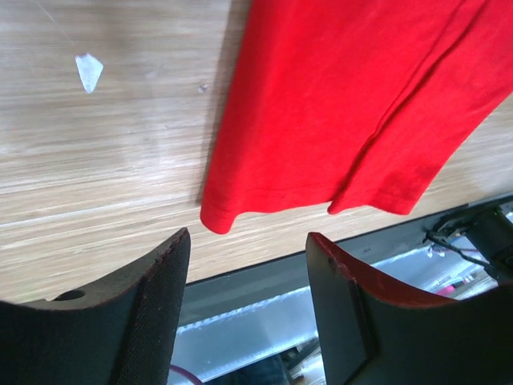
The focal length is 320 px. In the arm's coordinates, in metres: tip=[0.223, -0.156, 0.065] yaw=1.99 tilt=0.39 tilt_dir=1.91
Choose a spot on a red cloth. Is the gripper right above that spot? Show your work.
Red cloth: at (357, 96)
Where the gripper would land: (218, 164)
Error right in the image ≈ 0.089 m
Error up in the image ≈ 0.018 m
Image right, in the arm's axes = (cos(yaw), sin(yaw)) = (cos(1.99), sin(1.99)) = (-0.407, 0.913)
Image up, in the arm's axes = (-sin(yaw), cos(yaw)) = (-0.913, -0.407)
Move = error right × image right + error up × image up = 0.089 × (-0.407, 0.913) + 0.018 × (-0.913, -0.407) = (-0.053, 0.074) m
New position = tip + move = (0.223, -0.156) + (-0.053, 0.074) = (0.170, -0.082) m
Length of the move = √((-0.053)² + 0.074²) = 0.091 m
Lined up (within 0.02 m)? 0.091 ≥ 0.02, so no
